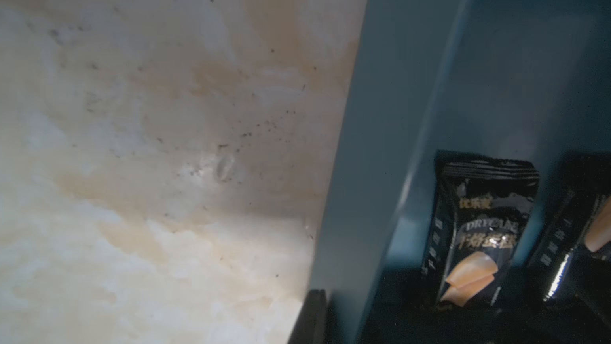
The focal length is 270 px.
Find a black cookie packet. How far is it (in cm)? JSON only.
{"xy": [486, 188], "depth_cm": 11.5}
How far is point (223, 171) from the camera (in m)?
0.107
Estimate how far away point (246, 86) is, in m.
0.098
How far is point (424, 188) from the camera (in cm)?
12.0
